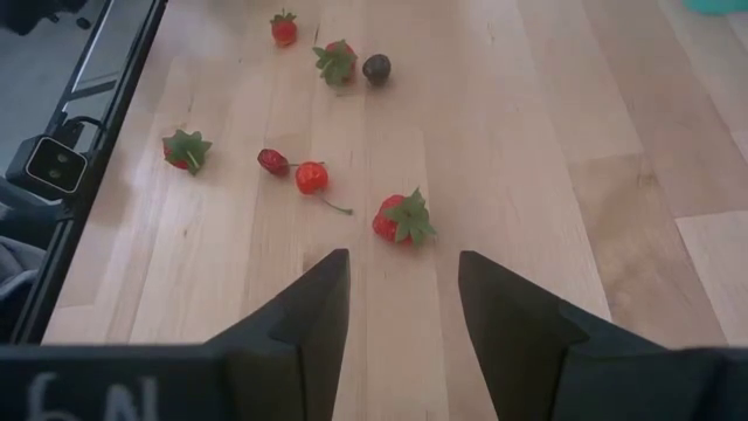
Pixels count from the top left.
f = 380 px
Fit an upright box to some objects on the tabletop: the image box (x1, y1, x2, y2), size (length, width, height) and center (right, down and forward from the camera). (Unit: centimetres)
- red strawberry: [372, 188, 436, 246], [3.6, 3.3, 2.9], [2.1, 0.8, 24.8] cm
- red strawberry: [257, 149, 290, 177], [1.6, 1.6, 2.1], [-7.9, -3.7, 30.7] cm
- dark purple berry: [362, 54, 392, 87], [2.2, 1.7, 1.9], [0.4, -11.6, 32.2] cm

